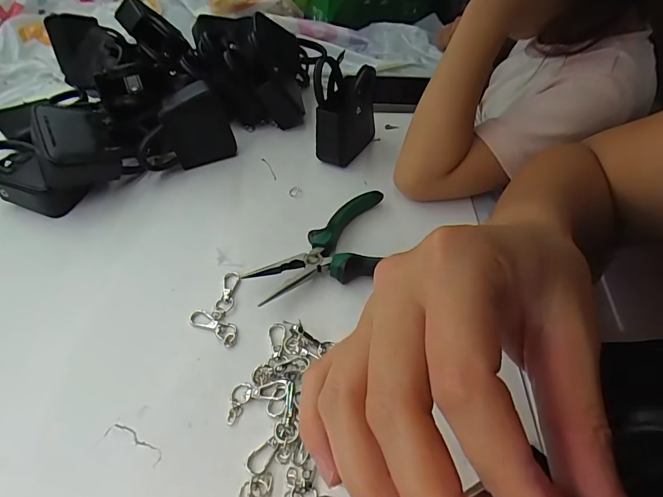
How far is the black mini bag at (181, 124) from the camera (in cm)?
43.8
